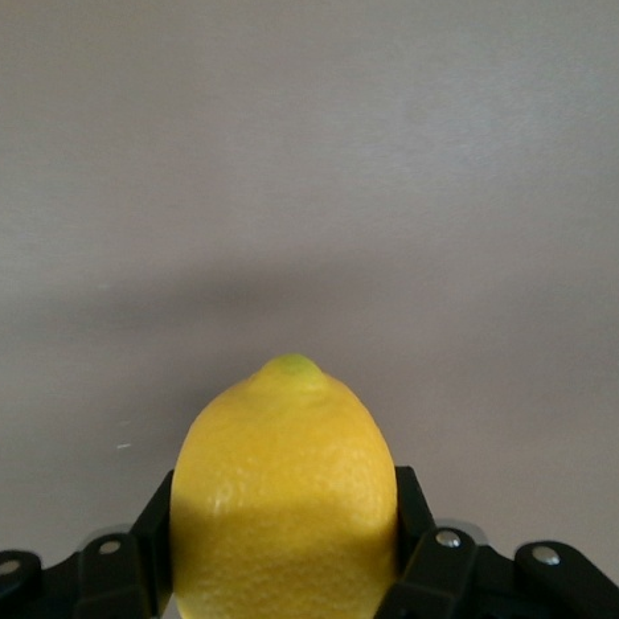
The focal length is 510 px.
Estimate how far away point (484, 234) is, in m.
0.278
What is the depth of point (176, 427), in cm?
30.3
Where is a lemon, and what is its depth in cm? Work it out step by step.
Pixel: (285, 499)
Opposite edges: (172, 486), (396, 486)
Size in pixels = 396 - 172 = 224 px
True size ≈ 6.4 cm
Distance = focal length · true size / size in pixels = 510 · 6.4 / 224 = 14.6 cm
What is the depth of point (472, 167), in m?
0.271
